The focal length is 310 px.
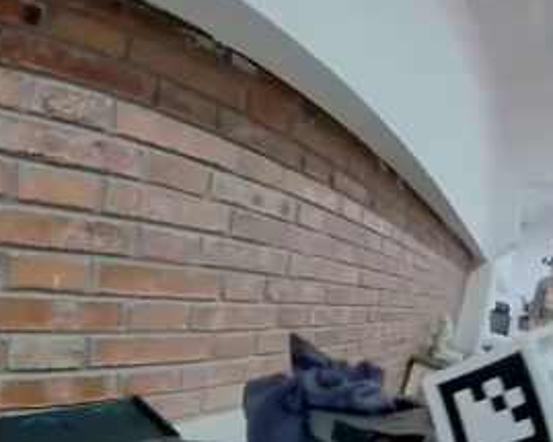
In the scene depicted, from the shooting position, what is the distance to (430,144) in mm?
1014

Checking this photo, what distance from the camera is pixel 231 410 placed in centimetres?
59.1

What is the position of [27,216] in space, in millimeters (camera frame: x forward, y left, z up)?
(315, 309, 19)

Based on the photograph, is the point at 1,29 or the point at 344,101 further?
the point at 344,101

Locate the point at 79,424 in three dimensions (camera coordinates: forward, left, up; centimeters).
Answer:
(30.4, 25.9, -27.6)

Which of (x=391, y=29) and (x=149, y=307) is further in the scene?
(x=391, y=29)

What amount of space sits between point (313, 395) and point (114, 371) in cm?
34.1

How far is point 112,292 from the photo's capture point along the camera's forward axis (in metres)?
0.400

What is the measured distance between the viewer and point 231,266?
1.892 feet

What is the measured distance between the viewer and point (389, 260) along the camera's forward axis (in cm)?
114.4

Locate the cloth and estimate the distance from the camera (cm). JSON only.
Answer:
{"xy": [315, 389], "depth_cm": 23.1}

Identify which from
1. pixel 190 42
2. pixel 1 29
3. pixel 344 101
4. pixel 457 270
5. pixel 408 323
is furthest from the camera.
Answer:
pixel 457 270

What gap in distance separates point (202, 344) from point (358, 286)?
0.592 metres

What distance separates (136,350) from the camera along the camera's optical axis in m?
0.428

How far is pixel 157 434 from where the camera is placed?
0.345 m

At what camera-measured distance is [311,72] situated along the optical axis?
57.6 cm

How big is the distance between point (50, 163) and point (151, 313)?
274 mm

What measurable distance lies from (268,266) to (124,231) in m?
0.324

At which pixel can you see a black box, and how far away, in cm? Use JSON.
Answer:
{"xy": [70, 436], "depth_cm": 27.3}
